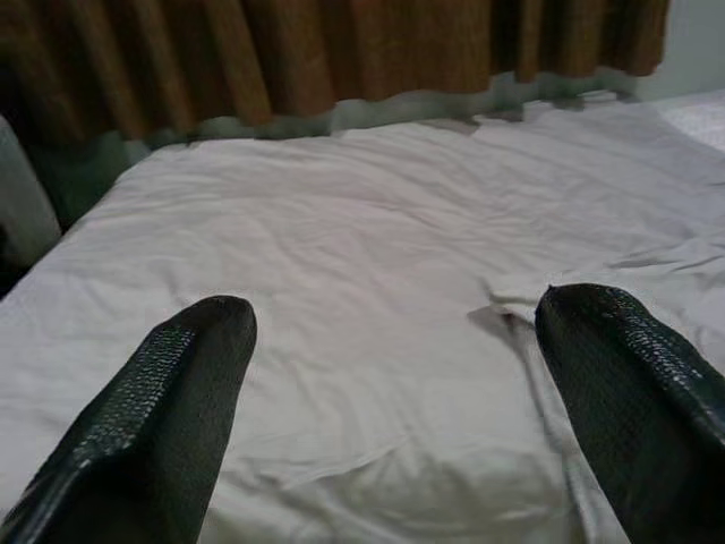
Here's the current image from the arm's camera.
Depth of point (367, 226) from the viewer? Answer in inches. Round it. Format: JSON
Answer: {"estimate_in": 31}
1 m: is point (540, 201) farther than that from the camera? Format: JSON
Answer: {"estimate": false}
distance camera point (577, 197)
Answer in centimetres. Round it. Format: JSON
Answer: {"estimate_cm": 80}
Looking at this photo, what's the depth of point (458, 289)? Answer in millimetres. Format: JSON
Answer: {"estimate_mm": 619}
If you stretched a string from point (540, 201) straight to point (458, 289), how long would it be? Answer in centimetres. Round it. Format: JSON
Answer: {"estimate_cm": 31}
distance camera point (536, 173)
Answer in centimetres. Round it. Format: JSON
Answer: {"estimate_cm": 89}
